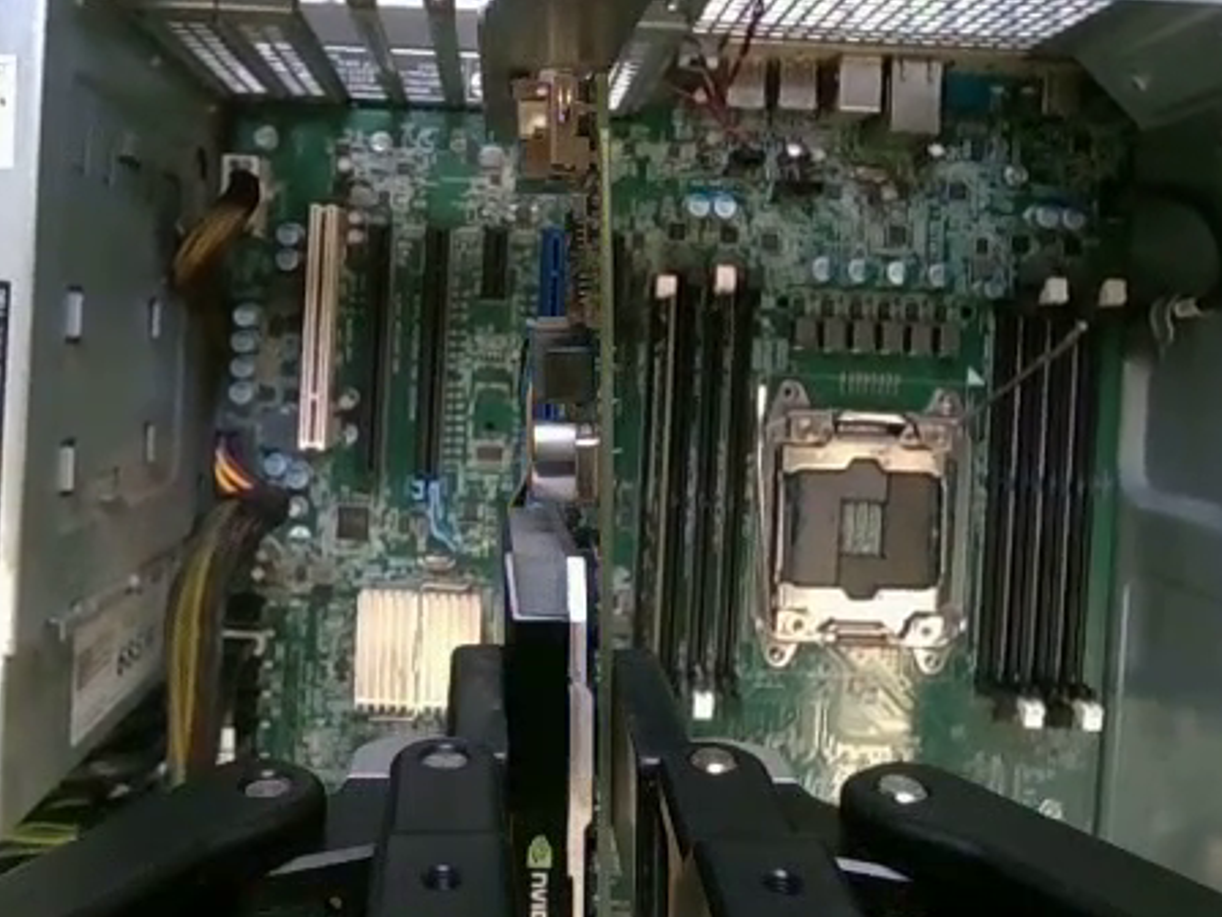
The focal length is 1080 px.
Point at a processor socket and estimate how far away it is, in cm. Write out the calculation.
Position in the image: (863, 495)
Opposite edges: (858, 643), (865, 414)
Size in the image = √((865 − 858)² + (643 − 414)²) = 229 px
Real size ≈ 8.2 cm
Depth = focal length × real size / size in the image = 1080 × 8.2 / 229 = 38.7 cm
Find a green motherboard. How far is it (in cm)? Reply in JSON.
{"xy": [879, 249], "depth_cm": 38.5}
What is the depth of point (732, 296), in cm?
38.0
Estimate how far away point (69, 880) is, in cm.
9.0
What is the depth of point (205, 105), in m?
0.37
